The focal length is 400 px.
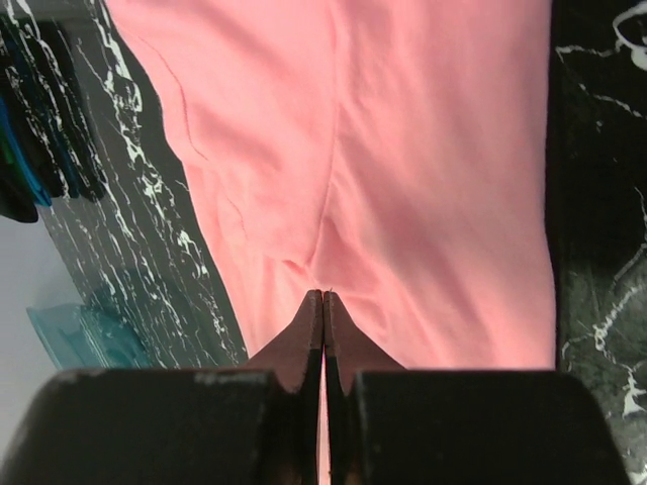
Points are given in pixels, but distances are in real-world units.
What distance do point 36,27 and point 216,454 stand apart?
1.483 feet

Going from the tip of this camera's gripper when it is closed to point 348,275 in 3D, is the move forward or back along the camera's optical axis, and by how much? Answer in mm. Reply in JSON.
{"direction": "forward", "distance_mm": 33}

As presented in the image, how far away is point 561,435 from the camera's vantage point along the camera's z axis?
1.20 inches

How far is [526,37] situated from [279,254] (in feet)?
0.43

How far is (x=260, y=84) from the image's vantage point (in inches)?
6.73

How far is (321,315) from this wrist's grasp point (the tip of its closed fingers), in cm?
3.3

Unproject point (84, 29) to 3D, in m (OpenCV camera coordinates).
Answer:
(-0.179, -0.160, 0.288)

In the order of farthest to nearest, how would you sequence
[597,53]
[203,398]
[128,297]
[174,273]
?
[128,297] → [174,273] → [597,53] → [203,398]

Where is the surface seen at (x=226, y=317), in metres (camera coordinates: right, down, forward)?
(-0.083, 0.059, 0.328)

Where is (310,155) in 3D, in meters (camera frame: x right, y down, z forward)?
(-0.007, -0.038, 0.165)

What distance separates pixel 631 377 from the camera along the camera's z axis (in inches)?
5.11

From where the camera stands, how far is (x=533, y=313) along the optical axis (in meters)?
0.13

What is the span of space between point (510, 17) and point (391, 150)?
52mm

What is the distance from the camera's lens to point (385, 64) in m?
0.13

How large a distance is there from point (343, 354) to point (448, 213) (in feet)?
0.24

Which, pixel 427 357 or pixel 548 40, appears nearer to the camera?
pixel 548 40

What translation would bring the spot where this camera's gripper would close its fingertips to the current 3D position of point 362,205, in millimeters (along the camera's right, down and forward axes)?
(16, -36, 9)

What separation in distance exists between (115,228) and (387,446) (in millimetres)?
464

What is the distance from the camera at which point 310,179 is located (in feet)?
0.55

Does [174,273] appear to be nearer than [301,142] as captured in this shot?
No

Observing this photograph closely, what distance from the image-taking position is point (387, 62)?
12.8 centimetres

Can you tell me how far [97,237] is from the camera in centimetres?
49.3

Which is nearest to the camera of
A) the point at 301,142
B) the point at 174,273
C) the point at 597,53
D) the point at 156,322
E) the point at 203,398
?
the point at 203,398

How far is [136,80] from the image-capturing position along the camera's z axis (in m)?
0.27

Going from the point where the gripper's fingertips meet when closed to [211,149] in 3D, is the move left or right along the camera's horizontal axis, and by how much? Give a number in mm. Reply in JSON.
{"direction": "left", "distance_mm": 57}

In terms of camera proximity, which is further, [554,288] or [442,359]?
[442,359]

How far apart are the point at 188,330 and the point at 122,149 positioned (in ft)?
0.61
